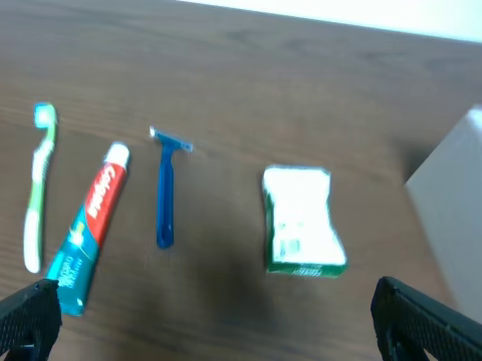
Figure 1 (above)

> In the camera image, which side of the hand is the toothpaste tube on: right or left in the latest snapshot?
left
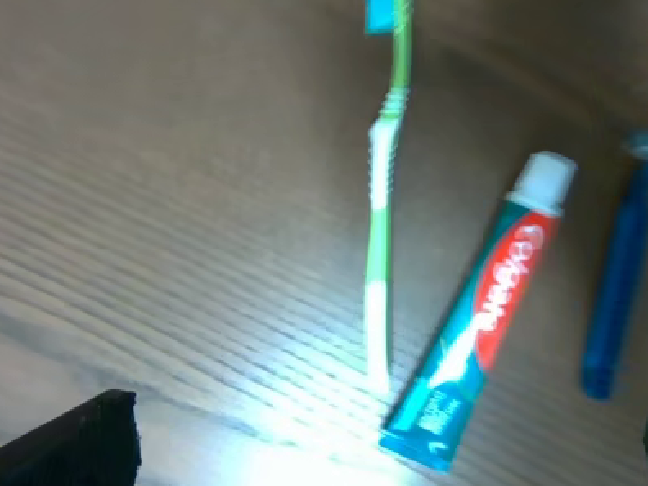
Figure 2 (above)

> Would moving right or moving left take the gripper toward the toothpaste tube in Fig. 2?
right
